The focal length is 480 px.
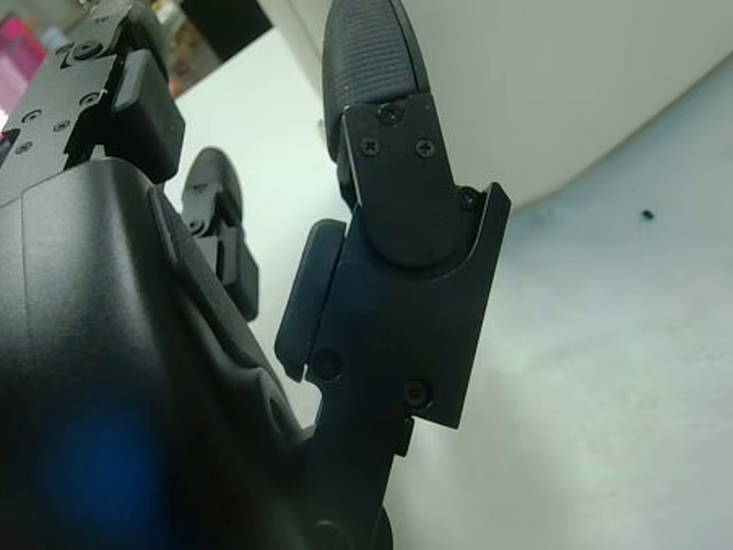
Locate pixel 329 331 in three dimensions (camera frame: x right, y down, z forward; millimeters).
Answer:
(-6, 9, 74)

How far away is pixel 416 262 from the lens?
2.99 inches

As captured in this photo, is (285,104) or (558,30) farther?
(285,104)

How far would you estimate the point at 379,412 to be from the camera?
72mm

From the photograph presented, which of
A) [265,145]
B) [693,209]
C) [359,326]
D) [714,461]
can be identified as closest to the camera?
[359,326]

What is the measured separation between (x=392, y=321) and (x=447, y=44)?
103 mm

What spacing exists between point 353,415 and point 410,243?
0.091 ft

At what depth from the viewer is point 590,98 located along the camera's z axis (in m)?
0.161

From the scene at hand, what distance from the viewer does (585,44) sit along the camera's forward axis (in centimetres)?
15.4

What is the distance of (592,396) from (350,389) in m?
0.083

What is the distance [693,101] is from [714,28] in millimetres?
22

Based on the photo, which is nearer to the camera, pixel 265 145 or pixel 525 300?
pixel 525 300

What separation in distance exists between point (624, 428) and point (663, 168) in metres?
0.087

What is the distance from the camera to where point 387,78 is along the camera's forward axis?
86 mm

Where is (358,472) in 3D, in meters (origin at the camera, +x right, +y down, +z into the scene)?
(-0.001, 0.029, 0.070)

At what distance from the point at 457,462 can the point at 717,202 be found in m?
0.102

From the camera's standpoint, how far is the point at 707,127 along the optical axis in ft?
0.544

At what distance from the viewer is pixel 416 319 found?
7.6 centimetres

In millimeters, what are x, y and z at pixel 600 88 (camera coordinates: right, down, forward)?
(71, -57, 161)

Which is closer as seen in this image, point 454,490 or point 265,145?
point 454,490

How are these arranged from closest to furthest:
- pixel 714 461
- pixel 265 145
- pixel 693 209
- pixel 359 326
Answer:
1. pixel 359 326
2. pixel 714 461
3. pixel 693 209
4. pixel 265 145

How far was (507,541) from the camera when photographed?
0.117 metres

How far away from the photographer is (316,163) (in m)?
0.313
